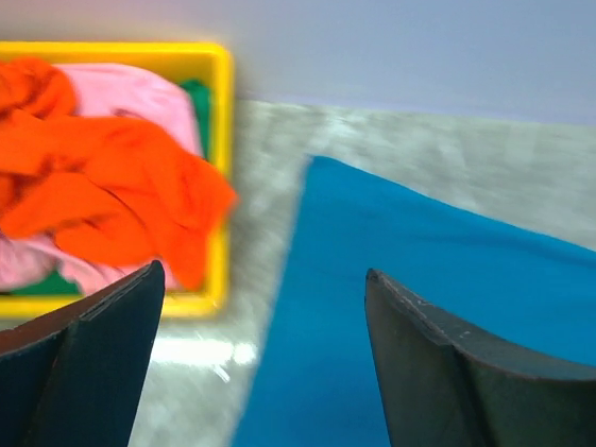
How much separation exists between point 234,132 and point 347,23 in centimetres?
14.9

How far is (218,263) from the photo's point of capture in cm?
31.6

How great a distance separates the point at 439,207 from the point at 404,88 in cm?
12.4

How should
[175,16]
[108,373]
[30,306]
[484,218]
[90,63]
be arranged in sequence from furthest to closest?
[484,218]
[90,63]
[175,16]
[30,306]
[108,373]

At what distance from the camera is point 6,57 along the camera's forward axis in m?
0.363

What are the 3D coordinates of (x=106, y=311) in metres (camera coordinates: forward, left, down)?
(0.099, 0.046, 0.021)

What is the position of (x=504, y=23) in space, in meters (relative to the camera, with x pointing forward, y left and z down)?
(0.345, -0.168, -0.163)

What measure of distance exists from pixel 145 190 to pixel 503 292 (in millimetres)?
331

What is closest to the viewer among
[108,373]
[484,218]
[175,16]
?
[108,373]

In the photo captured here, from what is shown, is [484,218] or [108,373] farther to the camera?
[484,218]

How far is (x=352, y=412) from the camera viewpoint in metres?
0.343

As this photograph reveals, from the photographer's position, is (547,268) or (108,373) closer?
(108,373)

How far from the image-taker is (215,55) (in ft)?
1.228

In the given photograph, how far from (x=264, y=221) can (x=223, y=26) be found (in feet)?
0.579

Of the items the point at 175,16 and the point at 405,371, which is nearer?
the point at 405,371

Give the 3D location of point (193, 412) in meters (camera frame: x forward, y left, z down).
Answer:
(0.333, 0.085, 0.155)

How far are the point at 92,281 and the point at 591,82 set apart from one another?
484 mm

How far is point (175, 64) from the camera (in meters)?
0.382

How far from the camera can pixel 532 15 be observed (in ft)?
1.106

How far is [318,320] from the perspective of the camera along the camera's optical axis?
366mm

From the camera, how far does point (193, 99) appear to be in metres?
0.371

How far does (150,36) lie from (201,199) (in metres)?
0.167

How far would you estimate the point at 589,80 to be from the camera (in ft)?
1.318
